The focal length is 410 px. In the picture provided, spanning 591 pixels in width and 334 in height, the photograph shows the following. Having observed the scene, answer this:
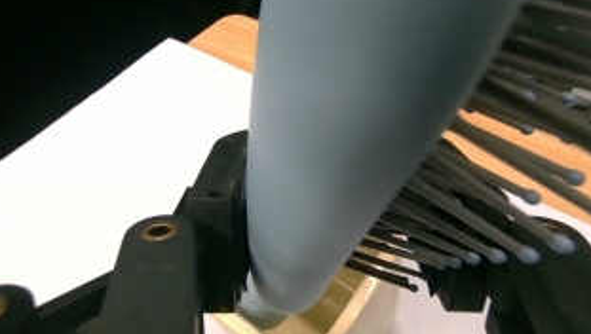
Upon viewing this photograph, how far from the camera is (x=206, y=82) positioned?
1.443 feet

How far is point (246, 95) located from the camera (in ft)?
1.37

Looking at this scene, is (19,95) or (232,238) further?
(19,95)

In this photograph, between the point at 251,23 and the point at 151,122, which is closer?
the point at 151,122

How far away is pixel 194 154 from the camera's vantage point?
378 mm

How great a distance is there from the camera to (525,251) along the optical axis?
0.07 meters

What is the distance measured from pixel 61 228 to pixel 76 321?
1.076ft

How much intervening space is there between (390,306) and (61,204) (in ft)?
0.98

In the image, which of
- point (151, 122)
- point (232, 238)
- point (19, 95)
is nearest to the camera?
point (232, 238)

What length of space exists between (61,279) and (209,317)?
128 millimetres

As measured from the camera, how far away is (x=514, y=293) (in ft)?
0.22

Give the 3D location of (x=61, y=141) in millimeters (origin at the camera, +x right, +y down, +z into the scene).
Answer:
(-238, -26, 417)

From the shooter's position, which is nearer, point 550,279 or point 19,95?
point 550,279

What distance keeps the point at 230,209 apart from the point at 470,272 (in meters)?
0.05

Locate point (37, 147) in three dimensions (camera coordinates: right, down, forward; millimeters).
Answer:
(-263, -21, 418)

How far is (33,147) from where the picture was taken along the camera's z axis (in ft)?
1.37

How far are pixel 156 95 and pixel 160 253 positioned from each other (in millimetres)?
402

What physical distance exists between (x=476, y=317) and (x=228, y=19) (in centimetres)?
45.3

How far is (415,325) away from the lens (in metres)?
0.26

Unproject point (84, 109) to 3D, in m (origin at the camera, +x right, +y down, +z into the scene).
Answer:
(-0.228, -0.063, 0.443)

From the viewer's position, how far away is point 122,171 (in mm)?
378

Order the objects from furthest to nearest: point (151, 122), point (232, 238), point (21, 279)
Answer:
point (151, 122) > point (21, 279) > point (232, 238)

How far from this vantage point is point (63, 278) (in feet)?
1.05
